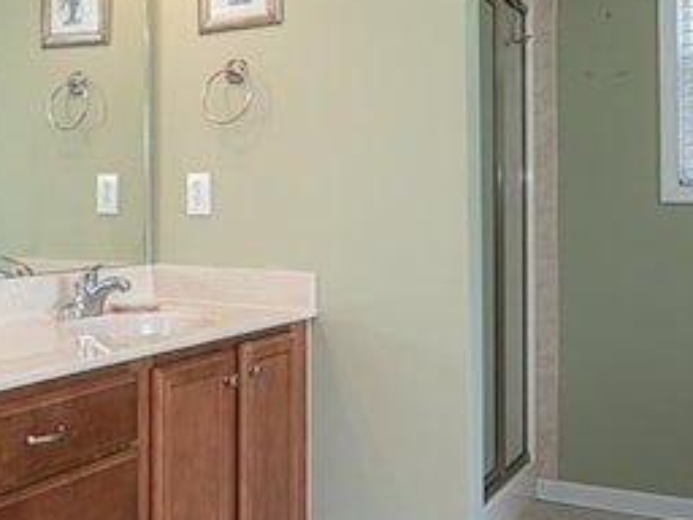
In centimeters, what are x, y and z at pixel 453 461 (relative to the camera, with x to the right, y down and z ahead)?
(26, 50, 239)

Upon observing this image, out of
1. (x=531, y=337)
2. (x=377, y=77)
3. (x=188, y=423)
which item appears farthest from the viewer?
(x=531, y=337)

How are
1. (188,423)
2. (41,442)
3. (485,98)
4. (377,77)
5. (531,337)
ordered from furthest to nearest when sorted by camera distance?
(531,337)
(485,98)
(377,77)
(188,423)
(41,442)

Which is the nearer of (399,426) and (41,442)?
(41,442)

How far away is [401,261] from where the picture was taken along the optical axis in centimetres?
239

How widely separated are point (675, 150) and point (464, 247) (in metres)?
1.42

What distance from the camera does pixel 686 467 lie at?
3.44m

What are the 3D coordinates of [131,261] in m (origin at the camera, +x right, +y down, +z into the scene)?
(-0.64, 0.00, 2.61)

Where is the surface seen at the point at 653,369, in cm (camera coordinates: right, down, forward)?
(110, 38, 346)

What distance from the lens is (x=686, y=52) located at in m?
3.35

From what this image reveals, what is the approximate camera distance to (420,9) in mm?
2311

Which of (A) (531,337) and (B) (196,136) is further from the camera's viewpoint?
(A) (531,337)

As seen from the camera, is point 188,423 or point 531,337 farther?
point 531,337

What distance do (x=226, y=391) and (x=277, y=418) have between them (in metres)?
0.27

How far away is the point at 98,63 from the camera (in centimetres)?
248

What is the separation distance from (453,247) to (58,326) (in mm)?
1013

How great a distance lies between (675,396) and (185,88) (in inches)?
82.2

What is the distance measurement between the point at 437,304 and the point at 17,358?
110cm

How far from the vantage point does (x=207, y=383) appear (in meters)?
2.07

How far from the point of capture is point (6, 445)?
153 centimetres

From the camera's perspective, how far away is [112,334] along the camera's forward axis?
2.11 m

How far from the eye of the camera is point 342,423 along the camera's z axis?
2501mm

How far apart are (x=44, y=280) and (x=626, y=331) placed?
2161 mm
